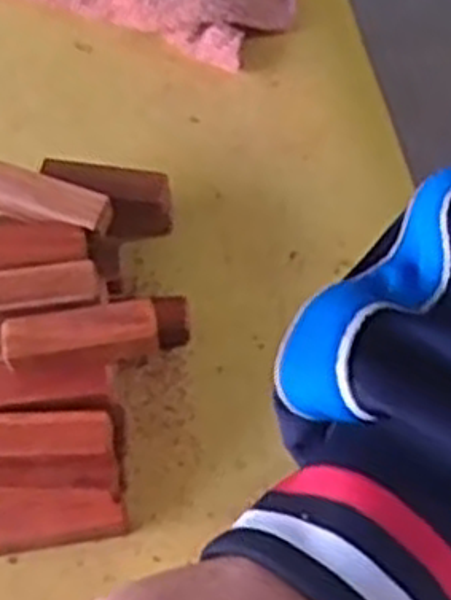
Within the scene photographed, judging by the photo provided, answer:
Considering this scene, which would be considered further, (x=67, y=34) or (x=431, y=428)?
(x=67, y=34)

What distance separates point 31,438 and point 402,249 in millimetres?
264

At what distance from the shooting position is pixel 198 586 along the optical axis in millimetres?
257

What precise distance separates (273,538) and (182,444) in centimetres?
33.1

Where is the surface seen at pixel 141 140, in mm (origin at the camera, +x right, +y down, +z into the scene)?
(-56, -105, 685)

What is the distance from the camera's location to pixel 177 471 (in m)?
0.587

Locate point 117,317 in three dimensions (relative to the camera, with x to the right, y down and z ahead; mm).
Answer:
(-55, 9, 534)

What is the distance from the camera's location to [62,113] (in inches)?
27.36

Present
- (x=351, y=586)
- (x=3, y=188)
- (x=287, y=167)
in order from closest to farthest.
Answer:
(x=351, y=586)
(x=3, y=188)
(x=287, y=167)

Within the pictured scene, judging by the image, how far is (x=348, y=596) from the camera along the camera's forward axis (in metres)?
0.251

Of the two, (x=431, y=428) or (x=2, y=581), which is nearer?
(x=431, y=428)

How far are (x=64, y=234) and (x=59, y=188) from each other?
31mm

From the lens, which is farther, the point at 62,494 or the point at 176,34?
the point at 176,34

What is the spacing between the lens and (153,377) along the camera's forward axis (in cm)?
61.4

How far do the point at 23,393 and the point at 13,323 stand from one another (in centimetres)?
3.6

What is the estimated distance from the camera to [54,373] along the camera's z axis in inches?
21.25

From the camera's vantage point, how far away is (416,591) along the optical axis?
259 millimetres

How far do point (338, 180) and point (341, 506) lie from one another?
0.416 metres

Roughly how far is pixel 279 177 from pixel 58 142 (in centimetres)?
14.8

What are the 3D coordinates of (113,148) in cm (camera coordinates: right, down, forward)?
(-7.3, -9.9, 68.4)

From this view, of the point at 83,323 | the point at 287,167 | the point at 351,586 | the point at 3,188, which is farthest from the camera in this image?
the point at 287,167

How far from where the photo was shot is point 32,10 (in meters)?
0.728

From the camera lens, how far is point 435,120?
1.410 meters
